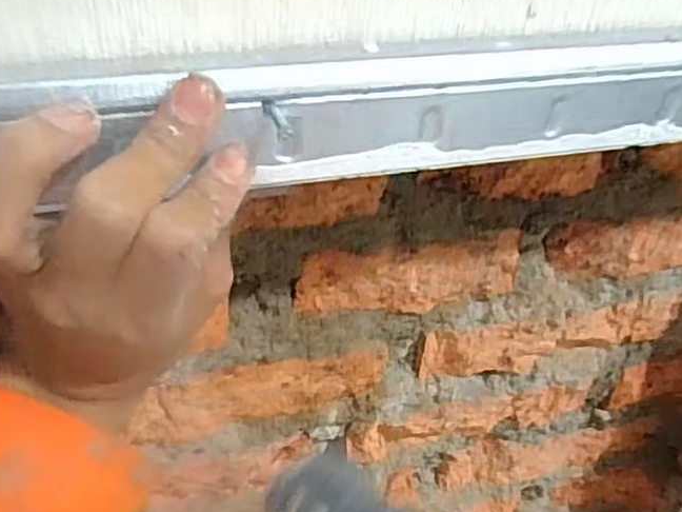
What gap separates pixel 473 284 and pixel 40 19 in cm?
28.1

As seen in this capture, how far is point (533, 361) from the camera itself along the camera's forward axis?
1.597 feet

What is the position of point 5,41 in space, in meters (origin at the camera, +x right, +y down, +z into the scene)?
(-0.096, -0.059, 0.216)

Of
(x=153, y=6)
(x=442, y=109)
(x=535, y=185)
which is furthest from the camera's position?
(x=535, y=185)

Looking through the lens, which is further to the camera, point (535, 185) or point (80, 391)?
point (535, 185)

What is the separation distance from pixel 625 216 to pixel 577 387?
139mm

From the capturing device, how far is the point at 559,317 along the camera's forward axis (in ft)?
1.53

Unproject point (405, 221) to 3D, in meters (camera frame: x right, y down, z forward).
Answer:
(0.036, -0.016, 0.402)

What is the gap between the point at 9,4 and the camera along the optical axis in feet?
0.70

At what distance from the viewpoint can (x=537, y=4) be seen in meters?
0.27

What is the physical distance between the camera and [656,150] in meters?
0.44

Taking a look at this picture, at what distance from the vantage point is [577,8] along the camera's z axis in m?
0.28

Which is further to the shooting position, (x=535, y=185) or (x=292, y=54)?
(x=535, y=185)

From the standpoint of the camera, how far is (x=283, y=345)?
398 millimetres

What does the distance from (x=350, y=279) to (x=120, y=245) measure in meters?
0.21

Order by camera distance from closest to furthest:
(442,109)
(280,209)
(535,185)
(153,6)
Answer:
(153,6) < (442,109) < (280,209) < (535,185)

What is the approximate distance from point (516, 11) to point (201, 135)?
0.408 feet

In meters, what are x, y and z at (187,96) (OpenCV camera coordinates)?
(-0.044, -0.044, 0.216)

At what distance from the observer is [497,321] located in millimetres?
454

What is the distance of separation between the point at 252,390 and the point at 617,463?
381mm

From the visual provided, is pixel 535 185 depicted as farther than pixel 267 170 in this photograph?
Yes

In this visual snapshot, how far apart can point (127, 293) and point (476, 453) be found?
0.40 m

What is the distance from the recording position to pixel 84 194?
0.19 metres
